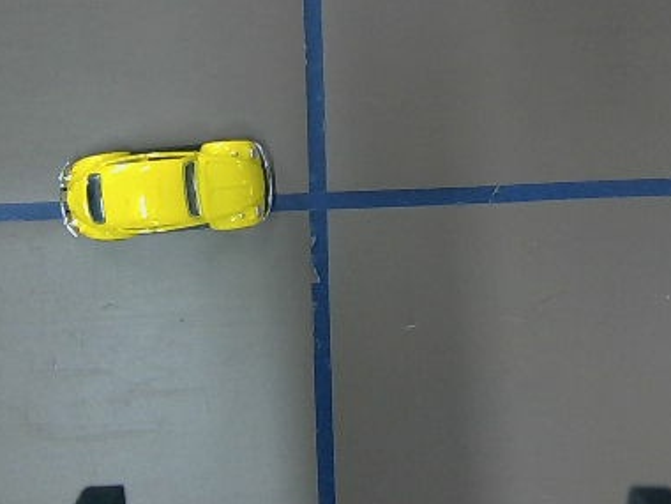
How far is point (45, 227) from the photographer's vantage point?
0.45 m

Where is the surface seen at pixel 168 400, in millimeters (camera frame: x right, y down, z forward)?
(-96, 85, 472)

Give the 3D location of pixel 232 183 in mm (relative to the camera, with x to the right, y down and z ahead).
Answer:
(-55, -37, 431)

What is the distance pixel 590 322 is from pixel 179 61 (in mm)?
280

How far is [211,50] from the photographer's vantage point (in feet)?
1.47

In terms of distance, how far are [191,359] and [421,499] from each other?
0.16 m

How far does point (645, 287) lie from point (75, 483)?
1.146ft

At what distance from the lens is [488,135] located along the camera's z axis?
466 millimetres

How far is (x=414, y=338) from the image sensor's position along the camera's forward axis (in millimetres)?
479

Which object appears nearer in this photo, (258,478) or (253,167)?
(253,167)

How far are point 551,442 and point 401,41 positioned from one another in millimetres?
250

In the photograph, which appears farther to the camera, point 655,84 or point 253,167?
point 655,84

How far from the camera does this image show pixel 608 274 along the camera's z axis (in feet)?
1.58

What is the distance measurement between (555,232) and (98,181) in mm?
258

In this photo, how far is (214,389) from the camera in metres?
0.47

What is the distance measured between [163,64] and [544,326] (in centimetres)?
26.4

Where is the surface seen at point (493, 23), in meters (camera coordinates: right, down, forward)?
(0.089, -0.128, 0.458)

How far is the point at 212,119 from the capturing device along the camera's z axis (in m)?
0.45

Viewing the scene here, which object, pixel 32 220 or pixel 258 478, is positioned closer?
pixel 32 220

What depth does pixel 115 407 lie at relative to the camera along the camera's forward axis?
0.47 m

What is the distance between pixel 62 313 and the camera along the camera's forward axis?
46.1 cm
